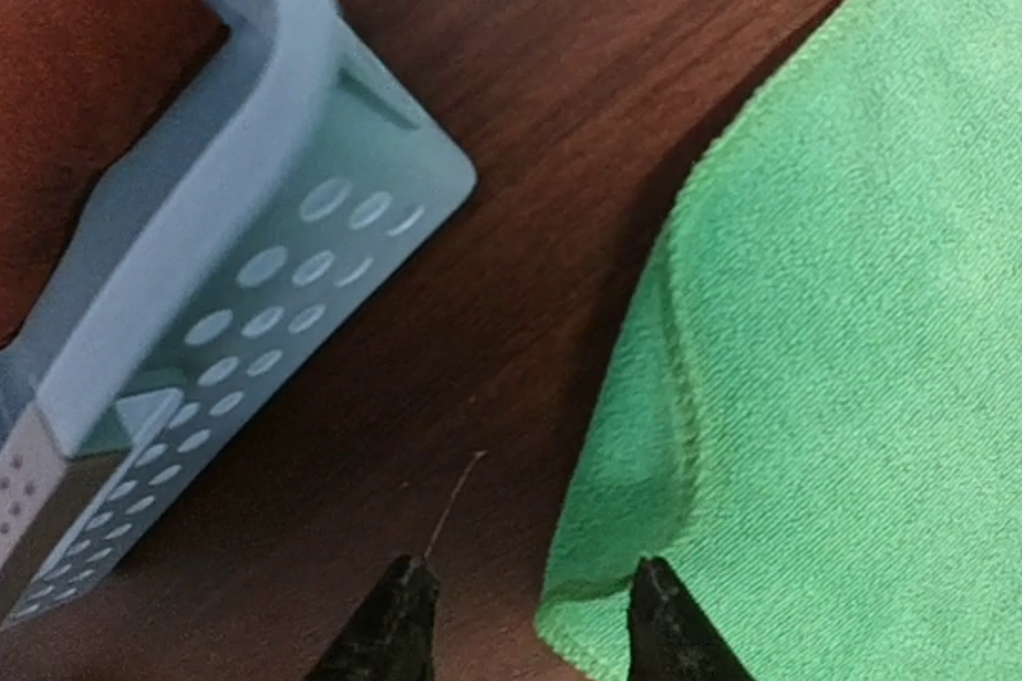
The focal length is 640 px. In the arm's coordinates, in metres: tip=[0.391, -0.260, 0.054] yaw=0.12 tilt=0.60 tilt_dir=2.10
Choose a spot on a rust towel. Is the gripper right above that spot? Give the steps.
Rust towel: at (74, 40)
Where the gripper would land: (573, 525)
Offset right in the image ~ -0.108 m
Offset up in the image ~ 0.108 m
Image right, in the arm's axes = (cos(yaw), sin(yaw)) = (cos(0.12), sin(0.12)) = (0.993, 0.120)
Image up, in the arm's axes = (-sin(yaw), cos(yaw)) = (-0.120, 0.993)
Move = offset right * image right + offset up * image up = -0.108 * (0.993, 0.120) + 0.108 * (-0.120, 0.993) = (-0.120, 0.094) m
Goal = tip + move = (0.391, -0.260) + (-0.120, 0.094) = (0.271, -0.166) m
Distance to move = sqrt((-0.120)**2 + 0.094**2) = 0.152 m
Lined up (within 0.02 m)? 0.152 >= 0.02, so no
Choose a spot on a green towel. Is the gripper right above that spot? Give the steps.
Green towel: at (852, 420)
Where the gripper would land: (573, 525)
Offset right in the image ~ 0.058 m
Offset up in the image ~ 0.023 m
Image right, in the arm's axes = (cos(yaw), sin(yaw)) = (cos(0.12), sin(0.12)) = (0.993, 0.120)
Image up, in the arm's axes = (-sin(yaw), cos(yaw)) = (-0.120, 0.993)
Move = offset right * image right + offset up * image up = 0.058 * (0.993, 0.120) + 0.023 * (-0.120, 0.993) = (0.055, 0.030) m
Goal = tip + move = (0.391, -0.260) + (0.055, 0.030) = (0.446, -0.230) m
Distance to move = sqrt(0.055**2 + 0.030**2) = 0.063 m
Lined up (within 0.02 m)? 0.063 >= 0.02, so no
